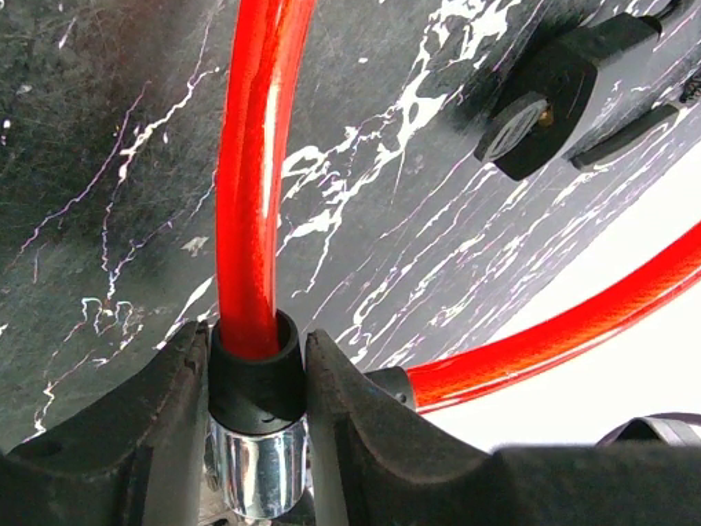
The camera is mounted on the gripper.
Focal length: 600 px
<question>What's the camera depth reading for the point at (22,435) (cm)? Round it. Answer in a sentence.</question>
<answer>The depth of the point at (22,435) is 18 centimeters.</answer>
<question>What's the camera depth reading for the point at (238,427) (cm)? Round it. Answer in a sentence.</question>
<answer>The depth of the point at (238,427) is 14 centimeters.</answer>
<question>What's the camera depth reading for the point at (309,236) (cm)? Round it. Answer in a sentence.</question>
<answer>The depth of the point at (309,236) is 22 centimeters.</answer>
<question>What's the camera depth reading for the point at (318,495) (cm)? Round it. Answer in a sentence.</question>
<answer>The depth of the point at (318,495) is 11 centimeters.</answer>
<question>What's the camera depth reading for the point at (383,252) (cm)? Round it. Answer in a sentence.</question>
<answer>The depth of the point at (383,252) is 28 centimeters.</answer>
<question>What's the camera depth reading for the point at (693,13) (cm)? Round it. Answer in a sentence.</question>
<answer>The depth of the point at (693,13) is 32 centimeters.</answer>
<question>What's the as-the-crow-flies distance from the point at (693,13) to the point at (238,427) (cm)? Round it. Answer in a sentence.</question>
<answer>The vector from the point at (693,13) to the point at (238,427) has a length of 31 centimeters.</answer>
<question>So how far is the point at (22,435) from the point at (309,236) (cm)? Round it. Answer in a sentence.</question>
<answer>distance from the point at (22,435) to the point at (309,236) is roughly 12 centimeters</answer>
